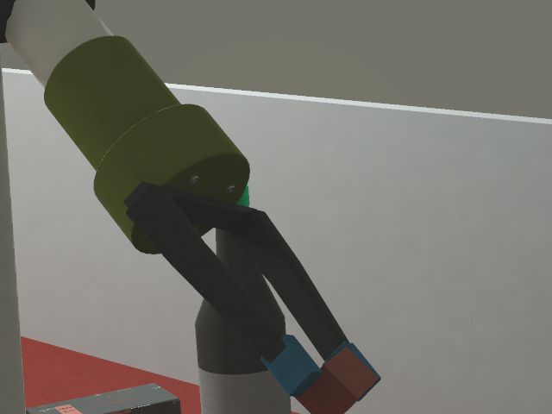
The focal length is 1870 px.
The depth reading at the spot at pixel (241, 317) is 0.86 m.
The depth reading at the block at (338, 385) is 0.85 m.
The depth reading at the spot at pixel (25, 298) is 2.25 m.
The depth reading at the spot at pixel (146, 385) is 1.79 m.
